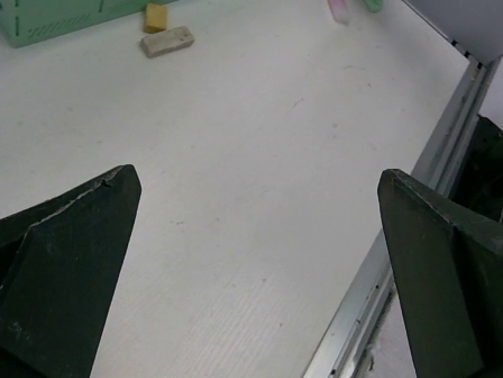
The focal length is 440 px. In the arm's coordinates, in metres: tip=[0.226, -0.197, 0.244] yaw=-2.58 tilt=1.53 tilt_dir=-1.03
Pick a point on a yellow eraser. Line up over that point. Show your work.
Yellow eraser: at (157, 14)
Where the gripper would land: (131, 323)
Offset right in the picture ≈ -0.035 m (as if seen from straight overhead; perspective puts the point's pixel right of the landing spot)
Offset up in the picture ≈ 0.295 m
Picture right, in the arm's axes = (cos(yaw), sin(yaw)) = (cos(-2.58), sin(-2.58)) = (-0.846, -0.533)
Picture up, in the arm's axes = (-sin(yaw), cos(yaw)) = (0.533, -0.846)
Move = offset right × picture right + offset up × picture up = -0.035 × (-0.846, -0.533) + 0.295 × (0.533, -0.846) = (0.187, -0.231) m
Target = tip + move = (0.226, -0.197) + (0.187, -0.231) = (0.413, -0.428) m
Distance to move = √(0.187² + (-0.231)²) = 0.297 m
Lined up before the move (within 0.02 m)? 0.297 ≥ 0.02, so no
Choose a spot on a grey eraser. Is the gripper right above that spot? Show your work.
Grey eraser: at (172, 39)
Where the gripper would land: (131, 323)
Offset right in the picture ≈ -0.015 m (as if seen from straight overhead; perspective puts the point's pixel right of the landing spot)
Offset up in the picture ≈ 0.269 m
Picture right, in the arm's axes = (cos(yaw), sin(yaw)) = (cos(-2.58), sin(-2.58)) = (-0.846, -0.533)
Picture up, in the arm's axes = (-sin(yaw), cos(yaw)) = (0.533, -0.846)
Move = offset right × picture right + offset up × picture up = -0.015 × (-0.846, -0.533) + 0.269 × (0.533, -0.846) = (0.156, -0.220) m
Target = tip + move = (0.226, -0.197) + (0.156, -0.220) = (0.382, -0.417) m
Distance to move = √(0.156² + (-0.220)²) = 0.270 m
Lined up (within 0.02 m)? 0.270 ≥ 0.02, so no
